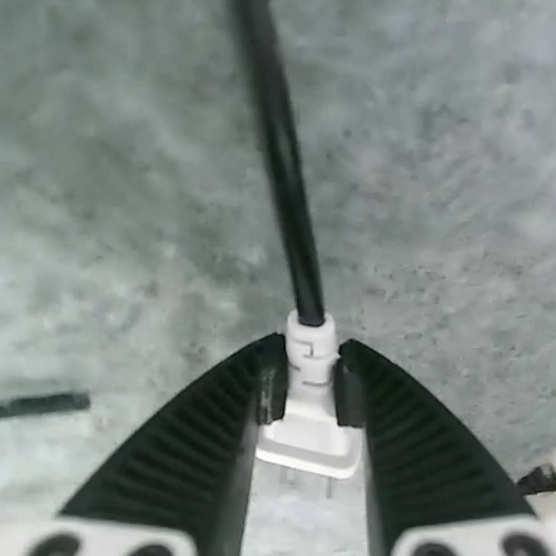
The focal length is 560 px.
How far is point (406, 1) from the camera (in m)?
0.10
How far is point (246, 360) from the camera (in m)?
0.12
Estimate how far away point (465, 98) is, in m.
0.11
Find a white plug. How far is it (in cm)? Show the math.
Location: (307, 442)
Opposite edges: (304, 470), (336, 333)
Apparent size = √((336 − 304)² + (470 − 333)²) = 141 px
Actual size ≈ 3.1 cm
Depth = focal length × actual size ÷ apparent size = 560 × 3.1 ÷ 141 = 12.3 cm
